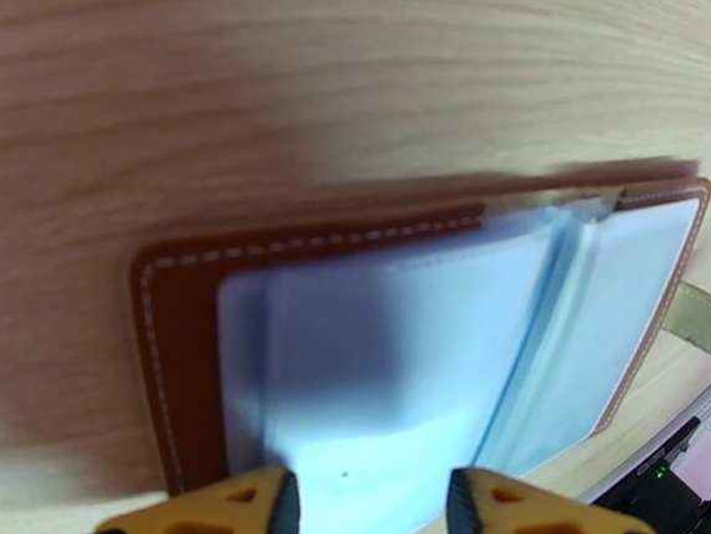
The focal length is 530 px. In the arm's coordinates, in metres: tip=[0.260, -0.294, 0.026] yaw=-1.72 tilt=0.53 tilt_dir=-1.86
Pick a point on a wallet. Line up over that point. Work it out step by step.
Wallet: at (184, 277)
Where the gripper would land: (354, 459)
Error right in the picture ≈ -0.023 m
Error up in the picture ≈ 0.049 m
Picture right, in the arm's axes = (cos(yaw), sin(yaw)) = (cos(-1.72), sin(-1.72)) = (-0.149, -0.989)
Picture up, in the arm's axes = (-sin(yaw), cos(yaw)) = (0.989, -0.149)
Move = error right × picture right + error up × picture up = -0.023 × (-0.149, -0.989) + 0.049 × (0.989, -0.149) = (0.052, 0.015) m
New position = tip + move = (0.260, -0.294) + (0.052, 0.015) = (0.312, -0.279) m
Distance to move = √(0.052² + 0.015²) = 0.054 m
Lined up before moving (within 0.02 m)? 0.054 ≥ 0.02, so no
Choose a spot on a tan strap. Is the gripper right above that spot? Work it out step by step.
Tan strap: at (709, 320)
Where the gripper would land: (354, 459)
Error right in the picture ≈ 0.136 m
Error up in the picture ≈ -0.019 m, ignoring height (the point only appears above the landing spot because of the viewpoint)
Picture right, in the arm's axes = (cos(yaw), sin(yaw)) = (cos(-1.72), sin(-1.72)) = (-0.149, -0.989)
Picture up, in the arm's axes = (-sin(yaw), cos(yaw)) = (0.989, -0.149)
Move = error right × picture right + error up × picture up = 0.136 × (-0.149, -0.989) + (-0.019) × (0.989, -0.149) = (-0.039, -0.132) m
New position = tip + move = (0.260, -0.294) + (-0.039, -0.132) = (0.221, -0.426) m
Distance to move = √((-0.039)² + (-0.132)²) = 0.138 m
Lined up (within 0.02 m)? 0.138 ≥ 0.02, so no
